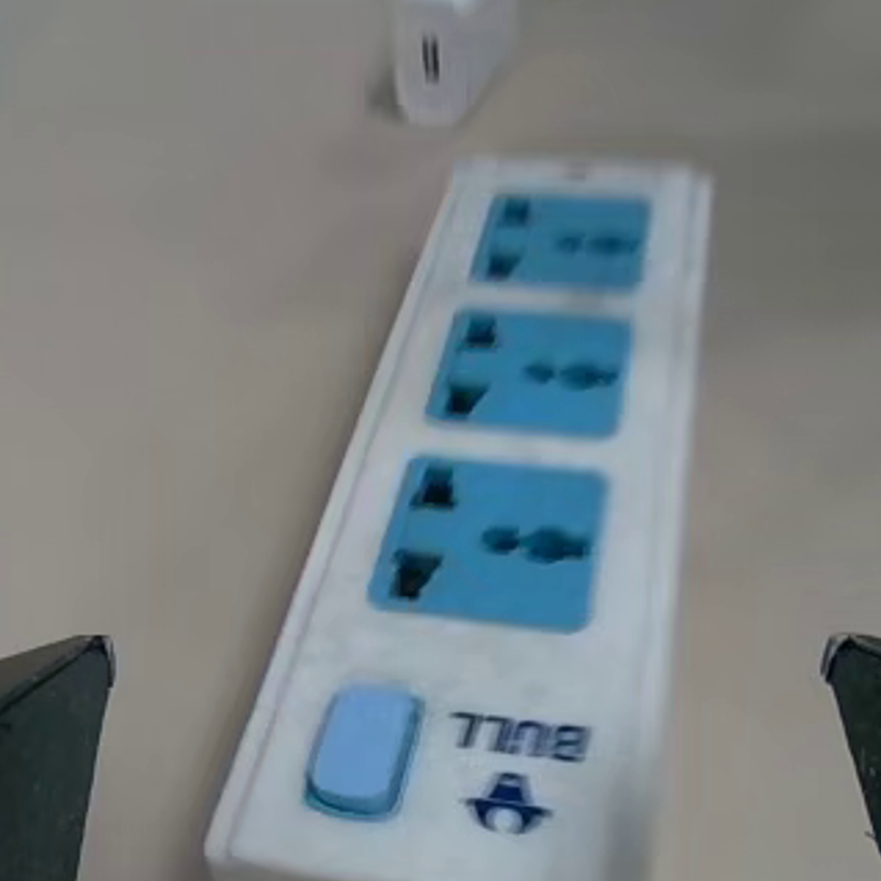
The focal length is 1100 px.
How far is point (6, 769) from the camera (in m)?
0.078
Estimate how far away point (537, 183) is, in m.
0.230
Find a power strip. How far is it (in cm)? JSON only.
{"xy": [448, 785], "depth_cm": 14.3}
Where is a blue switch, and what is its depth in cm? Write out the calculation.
Pixel: (368, 736)
Edges: (344, 817), (380, 686)
Apparent size = √((380 - 344)² + (817 - 686)²) = 136 px
True size ≈ 1.9 cm
Distance from the camera = focal length × true size / apparent size = 1100 × 1.9 / 136 = 15.4 cm
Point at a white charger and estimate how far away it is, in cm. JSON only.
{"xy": [454, 31], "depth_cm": 29.5}
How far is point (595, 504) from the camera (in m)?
0.171
